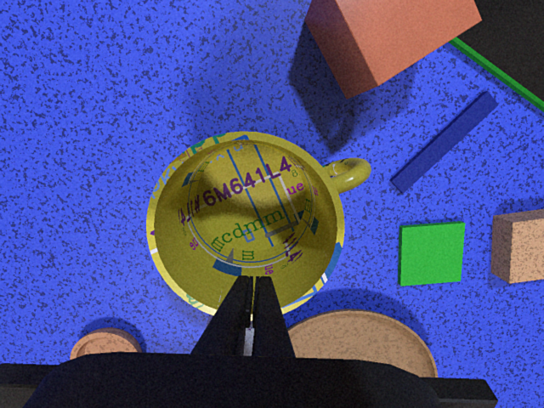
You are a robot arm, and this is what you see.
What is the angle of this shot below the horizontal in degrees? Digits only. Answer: 77
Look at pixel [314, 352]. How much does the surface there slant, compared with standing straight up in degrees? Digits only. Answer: 90
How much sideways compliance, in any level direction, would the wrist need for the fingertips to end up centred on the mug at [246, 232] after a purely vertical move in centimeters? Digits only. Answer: 1.1
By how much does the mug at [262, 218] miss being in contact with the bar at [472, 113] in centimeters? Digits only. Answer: 4.6
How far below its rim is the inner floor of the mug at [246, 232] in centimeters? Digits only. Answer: 8.0
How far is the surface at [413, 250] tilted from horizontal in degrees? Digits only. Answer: 0
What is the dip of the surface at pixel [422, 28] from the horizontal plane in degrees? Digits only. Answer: 0
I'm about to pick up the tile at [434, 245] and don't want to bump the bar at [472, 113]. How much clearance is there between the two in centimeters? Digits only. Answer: 2.7
